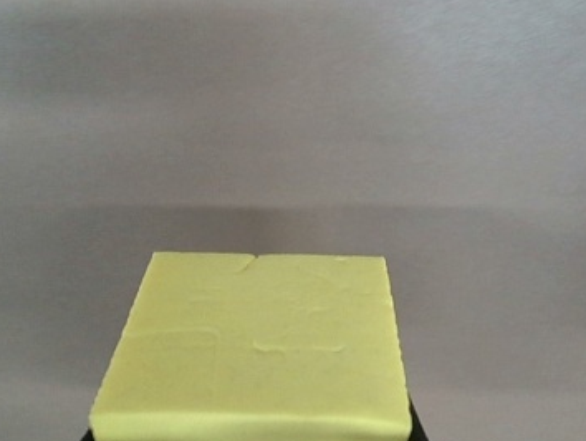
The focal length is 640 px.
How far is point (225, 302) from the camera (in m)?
0.153
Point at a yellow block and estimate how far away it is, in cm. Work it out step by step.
Location: (250, 420)
Edge pixels: (91, 411), (408, 411)
Size in pixels = 408 - 91 = 317 px
Physical size: about 6.1 cm
Depth = focal length * physical size / size in pixels = 640 * 6.1 / 317 = 12.3 cm
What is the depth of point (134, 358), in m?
0.134
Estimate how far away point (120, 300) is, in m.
0.245
